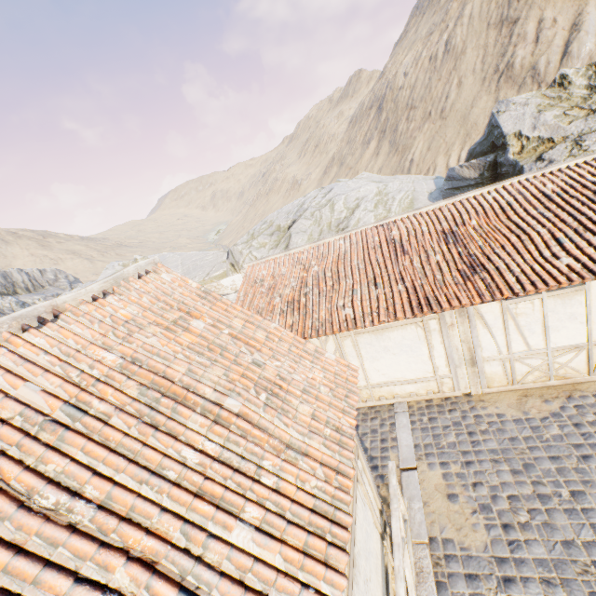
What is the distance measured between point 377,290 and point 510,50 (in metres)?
42.4

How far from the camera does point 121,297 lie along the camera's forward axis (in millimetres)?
4496

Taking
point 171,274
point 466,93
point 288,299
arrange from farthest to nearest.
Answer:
point 466,93 → point 288,299 → point 171,274

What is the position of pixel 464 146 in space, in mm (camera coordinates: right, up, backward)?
(18042, 16425, -32344)

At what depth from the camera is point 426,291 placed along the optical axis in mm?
6703

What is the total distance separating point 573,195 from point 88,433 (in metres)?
10.2

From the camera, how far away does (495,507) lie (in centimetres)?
536

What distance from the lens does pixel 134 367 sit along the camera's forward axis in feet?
11.6

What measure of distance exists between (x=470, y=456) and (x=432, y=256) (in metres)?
4.60

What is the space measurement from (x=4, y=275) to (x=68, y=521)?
49.7 meters

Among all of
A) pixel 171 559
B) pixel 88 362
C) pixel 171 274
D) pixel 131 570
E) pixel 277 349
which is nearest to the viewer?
pixel 131 570

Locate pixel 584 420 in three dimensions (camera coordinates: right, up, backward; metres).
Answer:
(6.00, -2.57, -6.24)

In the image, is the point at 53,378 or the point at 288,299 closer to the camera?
the point at 53,378

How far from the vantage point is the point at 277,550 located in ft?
8.61

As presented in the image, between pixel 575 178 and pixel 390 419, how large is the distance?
25.3 feet

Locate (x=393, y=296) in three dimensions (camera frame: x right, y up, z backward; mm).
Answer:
(2243, 33, -7004)

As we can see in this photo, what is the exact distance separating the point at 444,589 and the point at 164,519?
4.80m

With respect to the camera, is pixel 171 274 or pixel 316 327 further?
pixel 316 327

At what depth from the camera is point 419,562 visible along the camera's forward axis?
4.97m

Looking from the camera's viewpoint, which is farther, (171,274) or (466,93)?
(466,93)

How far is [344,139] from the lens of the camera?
67.4m

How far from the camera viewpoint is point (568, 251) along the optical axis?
5980 mm

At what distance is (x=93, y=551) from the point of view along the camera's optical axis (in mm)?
2141
